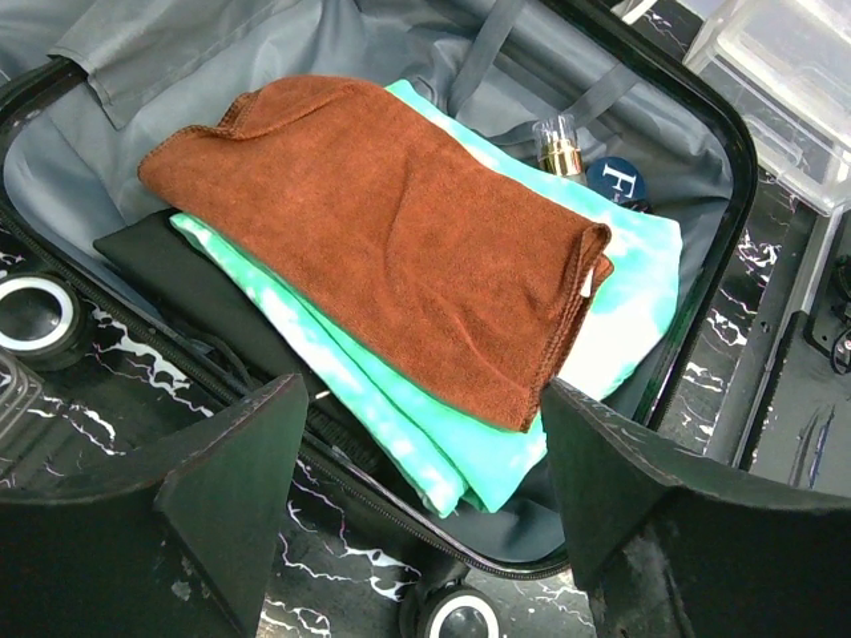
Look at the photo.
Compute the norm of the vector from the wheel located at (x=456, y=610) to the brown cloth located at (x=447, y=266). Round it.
22cm.
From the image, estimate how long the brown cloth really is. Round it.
27cm.
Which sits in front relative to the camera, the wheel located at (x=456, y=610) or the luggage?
The wheel.
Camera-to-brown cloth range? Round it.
34cm.
